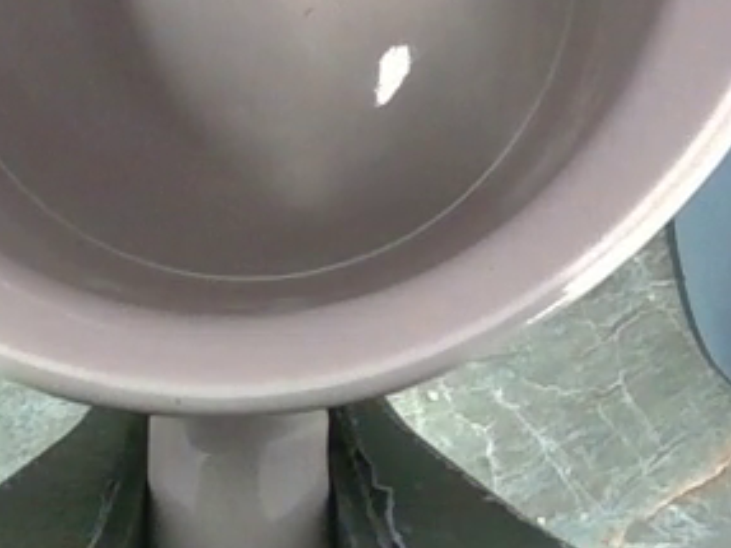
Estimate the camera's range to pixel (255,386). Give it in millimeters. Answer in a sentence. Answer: From the lens, pixel (255,386) is about 84 millimeters away.
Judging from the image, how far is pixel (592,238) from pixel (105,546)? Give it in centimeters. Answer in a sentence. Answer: The vector from pixel (592,238) to pixel (105,546) has a length of 4.3 centimeters.
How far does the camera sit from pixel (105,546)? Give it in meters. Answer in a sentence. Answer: Pixel (105,546) lies at roughly 0.079 meters from the camera.
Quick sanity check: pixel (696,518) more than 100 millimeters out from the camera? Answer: Yes.
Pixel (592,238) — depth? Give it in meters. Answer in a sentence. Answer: Pixel (592,238) sits 0.086 meters from the camera.
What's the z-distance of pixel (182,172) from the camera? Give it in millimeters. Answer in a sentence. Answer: From the viewpoint of this photo, pixel (182,172) is 130 millimeters away.
